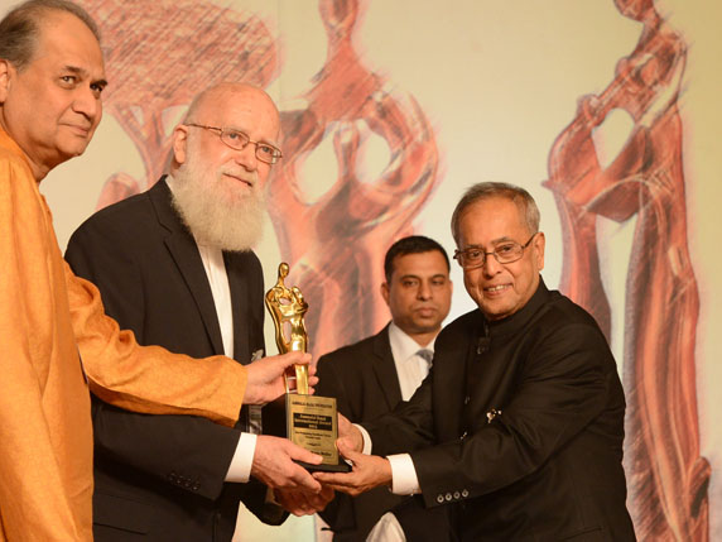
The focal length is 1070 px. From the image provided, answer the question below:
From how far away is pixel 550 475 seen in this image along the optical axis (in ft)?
11.1

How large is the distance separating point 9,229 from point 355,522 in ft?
10.6

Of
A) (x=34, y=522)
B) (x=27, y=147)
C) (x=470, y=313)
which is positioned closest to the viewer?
(x=34, y=522)

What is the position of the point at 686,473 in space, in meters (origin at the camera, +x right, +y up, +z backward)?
(1.98, -1.23, -6.52)

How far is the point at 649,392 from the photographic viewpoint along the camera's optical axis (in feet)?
21.5

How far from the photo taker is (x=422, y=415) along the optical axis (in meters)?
3.90

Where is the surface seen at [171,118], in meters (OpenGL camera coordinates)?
(-1.10, 0.88, -6.20)

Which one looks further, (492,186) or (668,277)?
(668,277)

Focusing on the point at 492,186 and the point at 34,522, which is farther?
the point at 492,186

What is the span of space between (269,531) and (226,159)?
10.9ft

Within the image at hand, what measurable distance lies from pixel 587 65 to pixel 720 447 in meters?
2.53

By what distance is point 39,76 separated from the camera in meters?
2.61

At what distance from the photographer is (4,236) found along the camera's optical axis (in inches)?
84.1

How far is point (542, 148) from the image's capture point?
22.0 feet

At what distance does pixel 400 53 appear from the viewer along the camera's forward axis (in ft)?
21.6

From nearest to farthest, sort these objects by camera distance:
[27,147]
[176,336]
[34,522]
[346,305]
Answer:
[34,522], [27,147], [176,336], [346,305]

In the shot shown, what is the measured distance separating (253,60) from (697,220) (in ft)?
9.68

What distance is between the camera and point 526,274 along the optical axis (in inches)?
143

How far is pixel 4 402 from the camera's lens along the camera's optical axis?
2043 millimetres

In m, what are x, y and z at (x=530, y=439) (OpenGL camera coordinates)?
(0.53, -0.52, -3.33)

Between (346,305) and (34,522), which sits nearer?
(34,522)

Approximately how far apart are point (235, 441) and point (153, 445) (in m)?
0.25

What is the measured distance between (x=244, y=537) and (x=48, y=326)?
13.8ft
